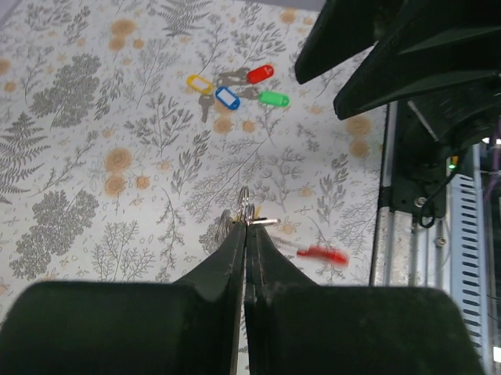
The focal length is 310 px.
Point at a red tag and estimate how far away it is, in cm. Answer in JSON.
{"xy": [322, 253], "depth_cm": 38.1}
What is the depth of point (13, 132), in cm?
46.4
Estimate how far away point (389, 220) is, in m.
0.399
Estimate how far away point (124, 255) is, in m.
0.384
